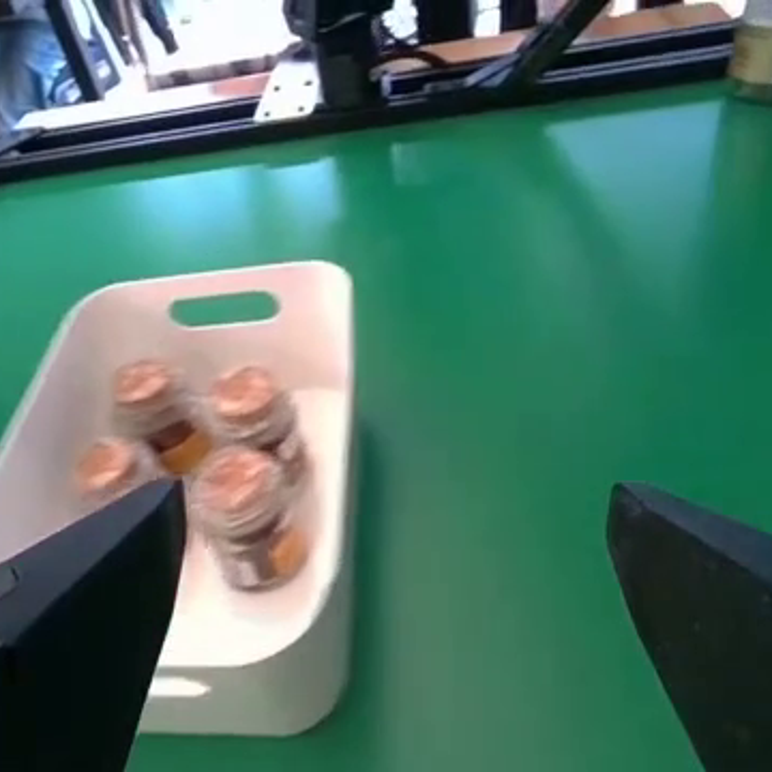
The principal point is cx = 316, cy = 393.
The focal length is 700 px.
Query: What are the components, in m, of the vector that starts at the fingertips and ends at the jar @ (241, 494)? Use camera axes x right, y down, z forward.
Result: (-0.039, 0.020, 0.160)
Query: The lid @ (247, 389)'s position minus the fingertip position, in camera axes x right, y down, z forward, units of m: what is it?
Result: (-0.040, -0.021, 0.195)
